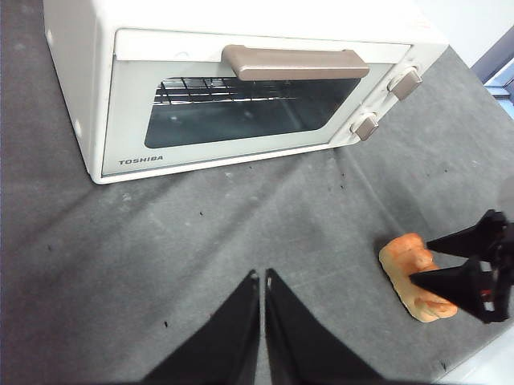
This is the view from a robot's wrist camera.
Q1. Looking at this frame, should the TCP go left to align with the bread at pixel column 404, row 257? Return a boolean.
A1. False

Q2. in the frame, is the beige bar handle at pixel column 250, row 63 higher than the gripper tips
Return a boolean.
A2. True

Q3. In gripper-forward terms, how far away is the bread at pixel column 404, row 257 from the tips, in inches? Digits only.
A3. 10.5

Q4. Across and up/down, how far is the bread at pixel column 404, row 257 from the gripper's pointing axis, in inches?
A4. 6.6 to the right; 6.0 down

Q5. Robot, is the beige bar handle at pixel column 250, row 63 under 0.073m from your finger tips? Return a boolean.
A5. False

